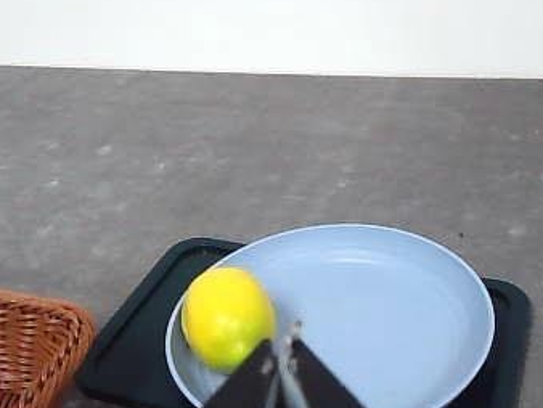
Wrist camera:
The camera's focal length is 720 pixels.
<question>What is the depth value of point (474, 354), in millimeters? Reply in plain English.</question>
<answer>Point (474, 354) sits 406 mm from the camera.</answer>
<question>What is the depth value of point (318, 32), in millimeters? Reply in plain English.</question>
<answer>Point (318, 32) sits 808 mm from the camera.</answer>
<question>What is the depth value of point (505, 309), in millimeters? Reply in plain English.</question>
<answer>Point (505, 309) sits 464 mm from the camera.</answer>
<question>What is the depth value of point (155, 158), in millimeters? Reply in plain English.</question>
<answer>Point (155, 158) sits 709 mm from the camera.</answer>
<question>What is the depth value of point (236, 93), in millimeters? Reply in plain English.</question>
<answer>Point (236, 93) sits 817 mm from the camera.</answer>
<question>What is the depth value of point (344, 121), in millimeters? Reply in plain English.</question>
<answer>Point (344, 121) sits 726 mm from the camera.</answer>
